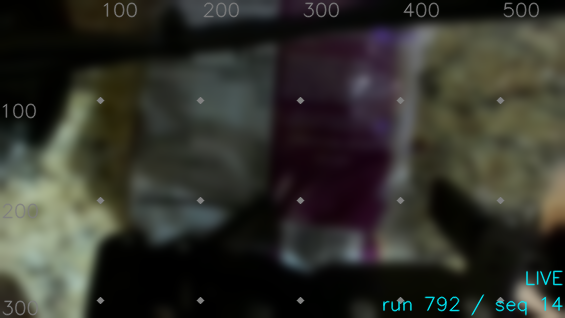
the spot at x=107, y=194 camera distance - 168 mm
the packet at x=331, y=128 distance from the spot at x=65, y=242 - 150 mm
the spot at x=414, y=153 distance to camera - 167 mm
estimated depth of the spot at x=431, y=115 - 165 mm
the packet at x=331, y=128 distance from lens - 127 mm
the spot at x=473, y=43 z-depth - 164 mm
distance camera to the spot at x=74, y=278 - 170 mm
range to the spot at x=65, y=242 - 170 mm
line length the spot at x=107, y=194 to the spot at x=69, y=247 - 35 mm
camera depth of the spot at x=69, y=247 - 170 mm
